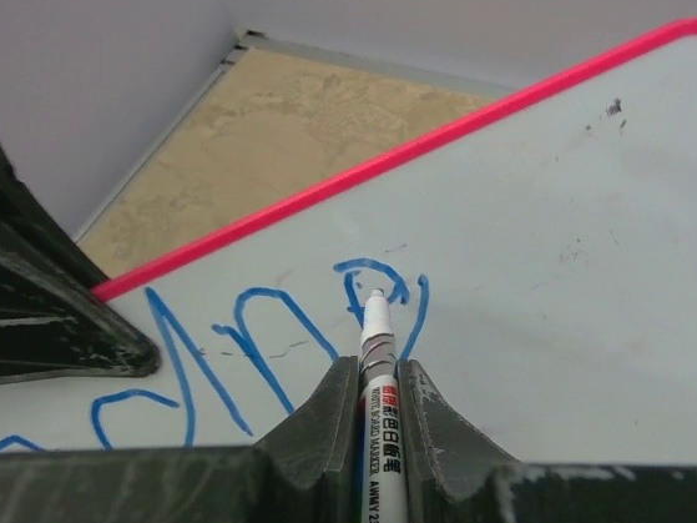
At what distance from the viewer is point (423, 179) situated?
0.655ft

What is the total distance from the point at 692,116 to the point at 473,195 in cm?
9.1

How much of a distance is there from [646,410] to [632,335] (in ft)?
0.143

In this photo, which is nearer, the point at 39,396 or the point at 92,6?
the point at 39,396

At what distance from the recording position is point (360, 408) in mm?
110

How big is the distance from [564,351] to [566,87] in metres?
0.109

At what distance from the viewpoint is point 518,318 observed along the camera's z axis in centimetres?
22.2

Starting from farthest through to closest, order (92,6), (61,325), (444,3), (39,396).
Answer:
(92,6) → (444,3) → (39,396) → (61,325)

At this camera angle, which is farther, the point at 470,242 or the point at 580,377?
the point at 580,377

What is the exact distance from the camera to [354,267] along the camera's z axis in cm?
20.9

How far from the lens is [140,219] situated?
62.4cm

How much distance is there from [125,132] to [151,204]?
129mm

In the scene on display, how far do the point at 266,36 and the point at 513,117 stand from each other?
629 mm

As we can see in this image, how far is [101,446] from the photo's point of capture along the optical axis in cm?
22.4

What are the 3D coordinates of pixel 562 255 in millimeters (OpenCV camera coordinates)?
(87, -3, 214)

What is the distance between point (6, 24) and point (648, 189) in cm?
61.2

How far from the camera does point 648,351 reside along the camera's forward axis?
0.233 meters

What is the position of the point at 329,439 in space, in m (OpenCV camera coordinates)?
(-0.003, 0.028, 0.085)

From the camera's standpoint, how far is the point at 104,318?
0.645ft

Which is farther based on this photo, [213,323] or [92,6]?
[92,6]

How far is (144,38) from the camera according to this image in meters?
0.680

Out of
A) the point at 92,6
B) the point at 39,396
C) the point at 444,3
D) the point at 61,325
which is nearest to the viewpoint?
the point at 61,325

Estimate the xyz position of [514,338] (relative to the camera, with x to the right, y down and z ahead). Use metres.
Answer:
(0.071, 0.033, 0.225)
